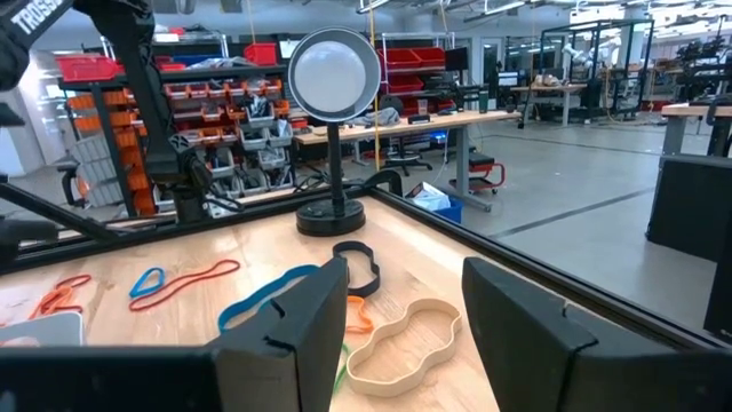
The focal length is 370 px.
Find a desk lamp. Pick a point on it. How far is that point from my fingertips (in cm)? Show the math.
Where the fingertips would meet: pixel (403, 271), depth ≈ 10.9 cm
Desk lamp: pixel (334, 73), depth ≈ 49.0 cm
Forward = object depth - fingertip depth = 49.0 - 10.9 = 38.1 cm
Right of the fingertips ≈ -5.4 cm
Down from the fingertips ≈ -19.5 cm
Total distance = √(forward² + right² + down²) = √(38.1² + (-5.4)² + (-19.5)²) = 43.1 cm
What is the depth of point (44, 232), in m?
0.35
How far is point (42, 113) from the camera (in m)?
4.37
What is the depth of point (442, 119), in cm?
269.8
